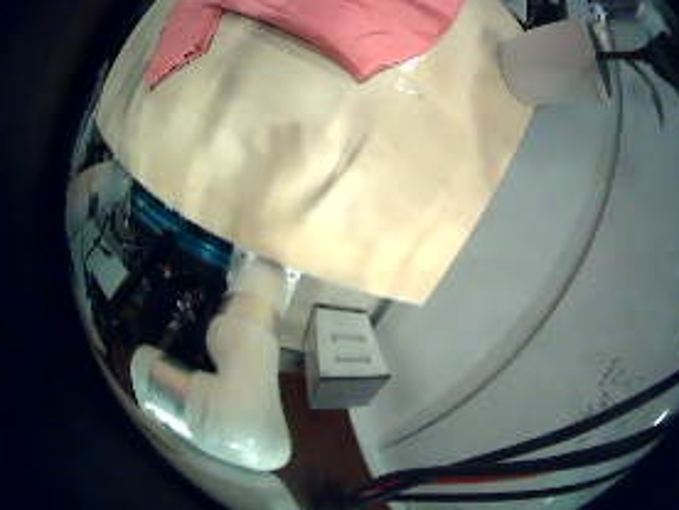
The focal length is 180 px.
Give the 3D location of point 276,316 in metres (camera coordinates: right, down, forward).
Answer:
(-0.089, 0.085, 0.260)

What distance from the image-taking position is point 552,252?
14.86 inches

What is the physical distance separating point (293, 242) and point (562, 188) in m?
0.928

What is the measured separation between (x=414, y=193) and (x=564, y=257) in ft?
2.146

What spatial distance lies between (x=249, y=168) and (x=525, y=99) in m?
0.546

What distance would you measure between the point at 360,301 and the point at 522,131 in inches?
50.38

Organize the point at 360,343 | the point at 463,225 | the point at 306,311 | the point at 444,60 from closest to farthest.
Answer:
1. the point at 444,60
2. the point at 463,225
3. the point at 360,343
4. the point at 306,311

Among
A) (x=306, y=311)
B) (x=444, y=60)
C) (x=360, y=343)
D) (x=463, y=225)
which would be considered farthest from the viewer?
(x=306, y=311)

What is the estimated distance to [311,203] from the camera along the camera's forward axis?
0.279 metres

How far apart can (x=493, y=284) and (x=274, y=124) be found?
882 millimetres

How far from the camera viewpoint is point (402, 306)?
1.119 m

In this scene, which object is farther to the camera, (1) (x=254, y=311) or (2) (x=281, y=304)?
(2) (x=281, y=304)

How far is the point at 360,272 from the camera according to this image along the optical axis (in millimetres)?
349

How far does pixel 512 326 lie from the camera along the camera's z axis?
0.489m

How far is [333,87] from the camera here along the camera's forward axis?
196mm

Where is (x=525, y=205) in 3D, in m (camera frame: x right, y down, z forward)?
(0.760, -0.174, 0.489)

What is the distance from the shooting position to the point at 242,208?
0.276 m

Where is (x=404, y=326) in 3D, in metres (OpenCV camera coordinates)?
(0.365, 0.444, 1.055)

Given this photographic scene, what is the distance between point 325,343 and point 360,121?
110.1 cm

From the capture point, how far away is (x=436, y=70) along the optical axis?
172 millimetres

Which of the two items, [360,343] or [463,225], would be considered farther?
[360,343]

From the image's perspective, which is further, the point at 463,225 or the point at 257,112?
the point at 463,225

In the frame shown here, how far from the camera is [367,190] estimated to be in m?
0.275
